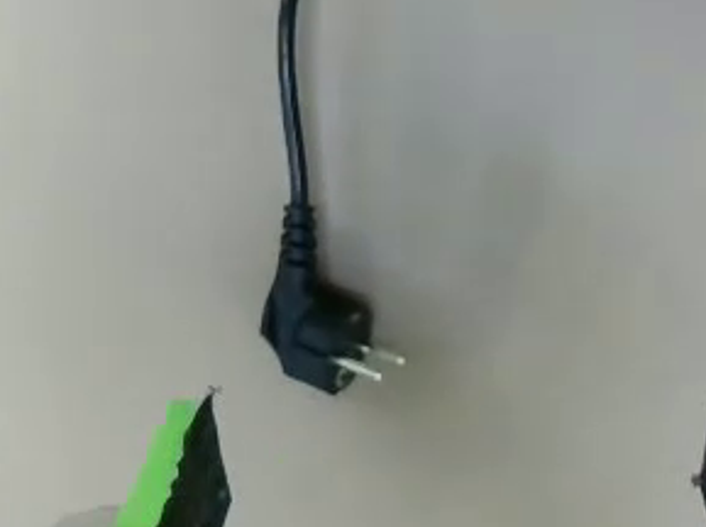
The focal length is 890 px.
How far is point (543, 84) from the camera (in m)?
0.333
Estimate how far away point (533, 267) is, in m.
0.333
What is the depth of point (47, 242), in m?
0.352
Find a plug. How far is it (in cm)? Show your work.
Position in the image: (318, 323)
Endpoints: (262, 336), (341, 287)
Size in pixels = √((341 - 262)² + (336 - 287)²) = 93 px
Physical size ≈ 3.5 cm
Depth = focal length × physical size / size in pixels = 890 × 3.5 / 93 = 33.5 cm
